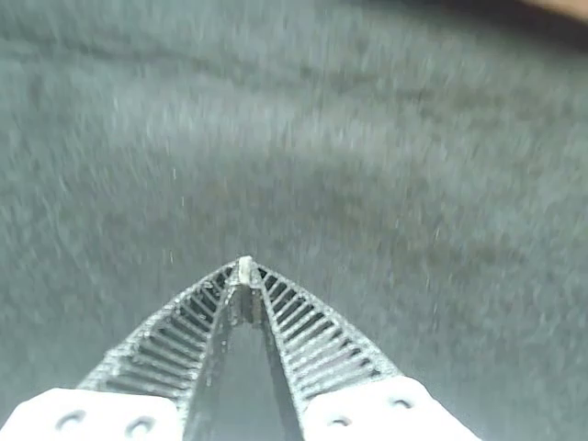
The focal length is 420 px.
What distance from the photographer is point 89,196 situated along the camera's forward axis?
14.5cm

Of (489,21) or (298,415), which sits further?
(489,21)

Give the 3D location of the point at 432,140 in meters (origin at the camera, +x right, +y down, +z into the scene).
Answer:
(0.058, -0.029, 0.166)

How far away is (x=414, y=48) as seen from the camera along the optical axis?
0.175m

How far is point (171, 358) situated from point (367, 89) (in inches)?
4.94

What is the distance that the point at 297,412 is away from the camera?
7.8cm

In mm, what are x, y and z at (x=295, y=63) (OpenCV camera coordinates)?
(3, -59, 166)

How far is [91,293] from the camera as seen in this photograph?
0.455 feet

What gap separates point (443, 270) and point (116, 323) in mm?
116

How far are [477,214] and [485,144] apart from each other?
30 millimetres

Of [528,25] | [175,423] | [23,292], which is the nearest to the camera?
[175,423]

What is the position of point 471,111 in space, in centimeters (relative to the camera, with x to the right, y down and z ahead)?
(7.6, -4.2, 17.1)

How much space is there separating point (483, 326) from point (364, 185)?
0.217 feet

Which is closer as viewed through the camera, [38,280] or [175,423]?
[175,423]

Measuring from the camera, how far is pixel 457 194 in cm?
16.2

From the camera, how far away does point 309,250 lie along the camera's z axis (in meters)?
0.150

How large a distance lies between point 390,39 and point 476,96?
4.2cm

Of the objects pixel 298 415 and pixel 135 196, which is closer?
pixel 298 415

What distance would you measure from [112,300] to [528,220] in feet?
0.511

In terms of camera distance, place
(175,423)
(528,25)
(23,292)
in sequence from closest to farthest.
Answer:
(175,423) < (23,292) < (528,25)

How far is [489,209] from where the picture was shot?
162 mm

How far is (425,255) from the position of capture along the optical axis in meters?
0.154

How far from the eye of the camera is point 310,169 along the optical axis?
0.157 meters
